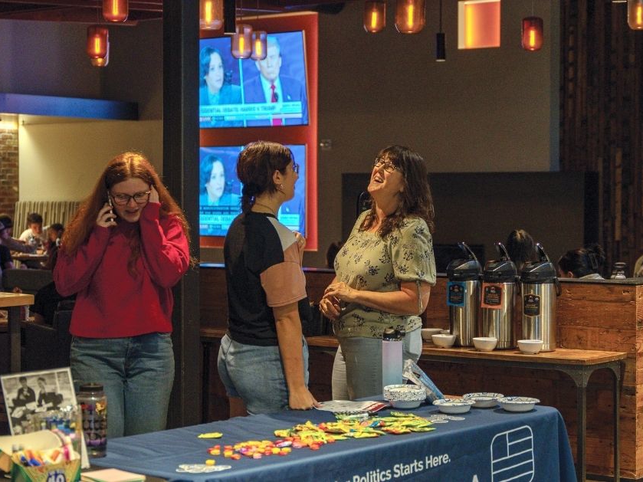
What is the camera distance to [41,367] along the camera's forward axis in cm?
1089

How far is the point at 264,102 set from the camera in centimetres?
2183

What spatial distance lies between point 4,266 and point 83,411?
13328mm

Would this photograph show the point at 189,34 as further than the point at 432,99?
No

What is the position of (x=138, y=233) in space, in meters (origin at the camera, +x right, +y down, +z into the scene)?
(-0.64, -0.03, 6.44)

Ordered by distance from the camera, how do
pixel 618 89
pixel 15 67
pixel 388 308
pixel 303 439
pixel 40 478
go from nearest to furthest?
pixel 40 478, pixel 303 439, pixel 388 308, pixel 618 89, pixel 15 67

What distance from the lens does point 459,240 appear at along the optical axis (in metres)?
18.1

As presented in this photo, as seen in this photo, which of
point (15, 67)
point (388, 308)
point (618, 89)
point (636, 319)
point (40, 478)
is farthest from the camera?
point (15, 67)

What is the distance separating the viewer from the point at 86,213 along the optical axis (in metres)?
6.39

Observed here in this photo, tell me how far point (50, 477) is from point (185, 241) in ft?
9.10

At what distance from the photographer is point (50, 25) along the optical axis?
2584cm

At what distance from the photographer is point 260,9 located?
18866mm

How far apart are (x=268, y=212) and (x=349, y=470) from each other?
1214 mm

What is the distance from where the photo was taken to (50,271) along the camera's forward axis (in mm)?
13464

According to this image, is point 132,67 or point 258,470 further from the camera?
point 132,67

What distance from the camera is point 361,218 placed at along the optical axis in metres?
7.15

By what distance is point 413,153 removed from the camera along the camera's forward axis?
6.83 meters

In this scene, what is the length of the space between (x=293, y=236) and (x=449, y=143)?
13328mm

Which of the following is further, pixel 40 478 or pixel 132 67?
pixel 132 67

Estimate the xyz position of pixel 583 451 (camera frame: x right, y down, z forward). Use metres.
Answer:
(1.14, 0.92, 8.07)

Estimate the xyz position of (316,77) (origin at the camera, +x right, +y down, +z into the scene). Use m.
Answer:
(-0.05, -1.85, 20.89)

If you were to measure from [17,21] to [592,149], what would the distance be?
33.2ft

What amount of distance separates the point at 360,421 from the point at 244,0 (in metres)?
13.4
